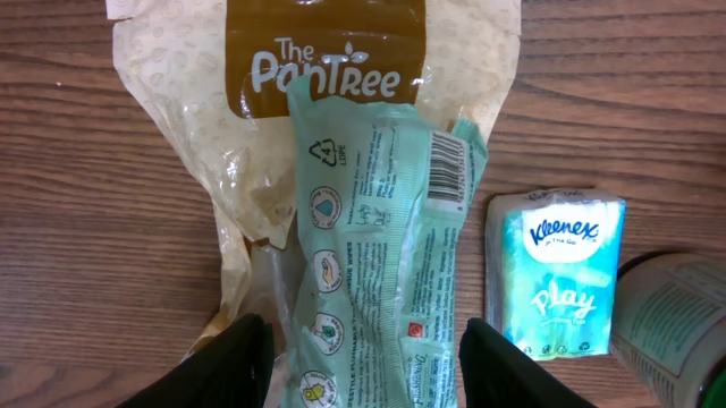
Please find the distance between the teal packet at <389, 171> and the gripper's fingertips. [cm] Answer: Around 5.5 cm, I'd say.
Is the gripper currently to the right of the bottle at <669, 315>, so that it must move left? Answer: No
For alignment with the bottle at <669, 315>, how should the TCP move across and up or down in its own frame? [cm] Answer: Go 12.7 cm right and 3.5 cm down.
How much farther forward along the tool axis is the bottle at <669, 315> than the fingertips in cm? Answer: 4.5 cm in the pointing direction.
